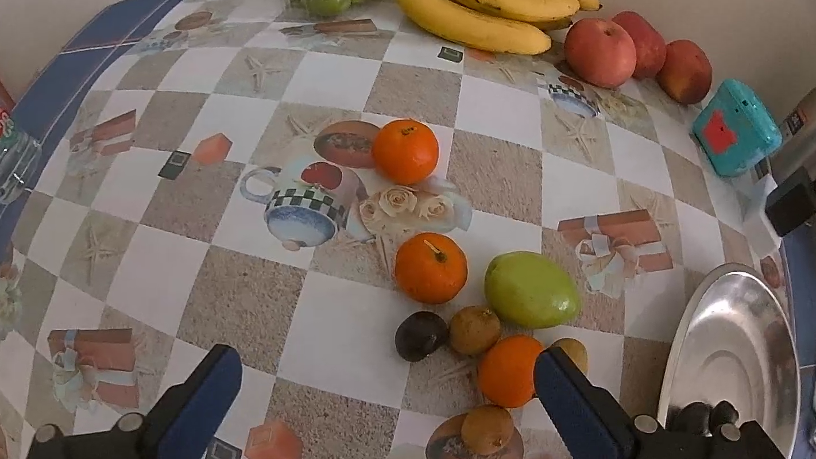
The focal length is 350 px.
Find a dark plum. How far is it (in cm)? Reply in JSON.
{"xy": [420, 337], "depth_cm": 16.1}
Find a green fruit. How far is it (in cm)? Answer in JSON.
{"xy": [530, 290], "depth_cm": 16.0}
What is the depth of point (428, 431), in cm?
16.2
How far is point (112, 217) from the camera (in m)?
0.208
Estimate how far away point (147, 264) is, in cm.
19.4
